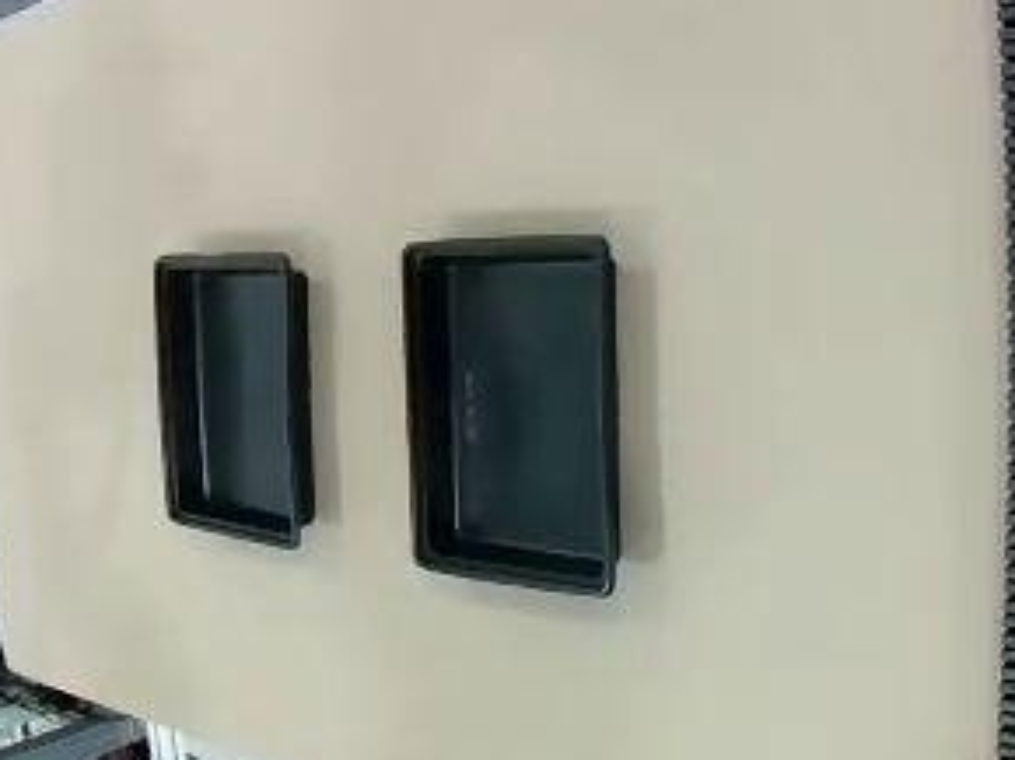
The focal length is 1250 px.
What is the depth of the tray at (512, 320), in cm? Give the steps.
Real size ≈ 18.8 cm
Opposite edges: (507, 238), (517, 582)
Size in pixels = √((517 − 507)² + (582 − 238)²) = 344 px
Distance from the camera = focal length × real size ÷ size in pixels = 1250 × 18.8 ÷ 344 = 68.3 cm
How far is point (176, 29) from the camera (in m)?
0.82
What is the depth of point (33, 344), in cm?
98.9
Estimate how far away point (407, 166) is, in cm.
72.5
